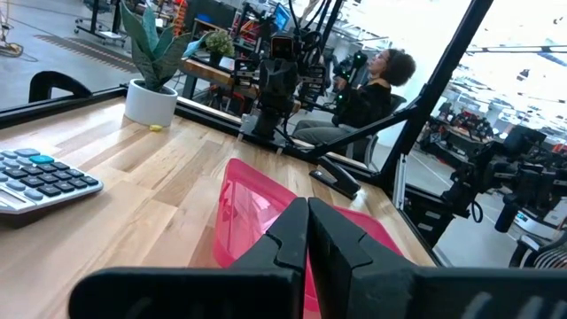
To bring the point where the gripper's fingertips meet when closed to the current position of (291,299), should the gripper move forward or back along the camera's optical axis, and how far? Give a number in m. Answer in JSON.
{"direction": "back", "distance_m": 0.074}

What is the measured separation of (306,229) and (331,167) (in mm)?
622

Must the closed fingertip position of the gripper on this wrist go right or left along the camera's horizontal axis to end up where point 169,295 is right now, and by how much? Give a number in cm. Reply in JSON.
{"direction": "left", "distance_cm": 2.4}

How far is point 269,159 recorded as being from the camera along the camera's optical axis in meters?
0.709

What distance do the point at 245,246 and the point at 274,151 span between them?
0.422 m

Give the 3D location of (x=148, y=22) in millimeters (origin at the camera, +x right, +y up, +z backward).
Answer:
(-289, 294, -599)

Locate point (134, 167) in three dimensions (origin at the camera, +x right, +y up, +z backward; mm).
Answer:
(-243, -10, -458)

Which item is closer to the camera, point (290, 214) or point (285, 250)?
point (285, 250)

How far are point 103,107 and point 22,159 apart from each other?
316mm

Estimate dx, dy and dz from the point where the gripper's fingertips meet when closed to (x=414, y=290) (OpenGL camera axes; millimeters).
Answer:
(7, 2, 72)

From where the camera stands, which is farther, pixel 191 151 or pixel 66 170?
pixel 191 151

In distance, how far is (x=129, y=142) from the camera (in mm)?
531

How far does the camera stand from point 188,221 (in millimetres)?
388

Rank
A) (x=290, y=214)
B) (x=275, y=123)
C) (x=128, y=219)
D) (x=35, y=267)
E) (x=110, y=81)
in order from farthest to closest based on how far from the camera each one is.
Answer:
1. (x=110, y=81)
2. (x=275, y=123)
3. (x=128, y=219)
4. (x=35, y=267)
5. (x=290, y=214)

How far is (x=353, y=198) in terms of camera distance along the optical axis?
2.230 ft

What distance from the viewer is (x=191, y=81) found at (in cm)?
185.4

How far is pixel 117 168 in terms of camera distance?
438 mm

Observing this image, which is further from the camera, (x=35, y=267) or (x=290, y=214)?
(x=35, y=267)

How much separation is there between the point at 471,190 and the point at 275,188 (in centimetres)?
68.2

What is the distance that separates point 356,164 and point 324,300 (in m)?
0.828

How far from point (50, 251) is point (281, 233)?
0.306 metres

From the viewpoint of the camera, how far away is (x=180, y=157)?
549mm

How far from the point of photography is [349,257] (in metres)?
0.063

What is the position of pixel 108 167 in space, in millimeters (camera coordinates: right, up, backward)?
(-268, -8, -431)

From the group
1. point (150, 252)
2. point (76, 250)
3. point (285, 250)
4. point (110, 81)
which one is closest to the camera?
point (285, 250)

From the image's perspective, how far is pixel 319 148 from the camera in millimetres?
789

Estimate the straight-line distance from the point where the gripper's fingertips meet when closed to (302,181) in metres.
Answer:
0.558
